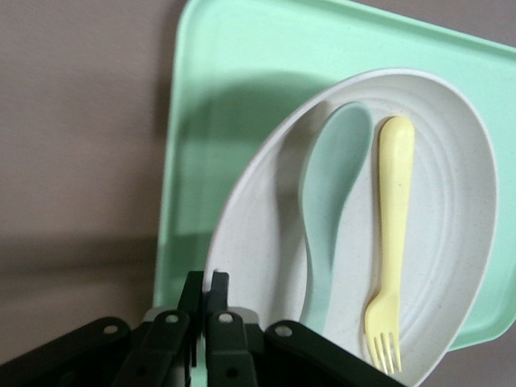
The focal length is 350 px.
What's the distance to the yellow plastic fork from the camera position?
It's about 177 mm away.
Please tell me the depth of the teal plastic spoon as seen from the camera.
154 mm, roughly.
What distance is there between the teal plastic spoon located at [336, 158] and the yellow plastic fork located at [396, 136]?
It comes to 46 mm.
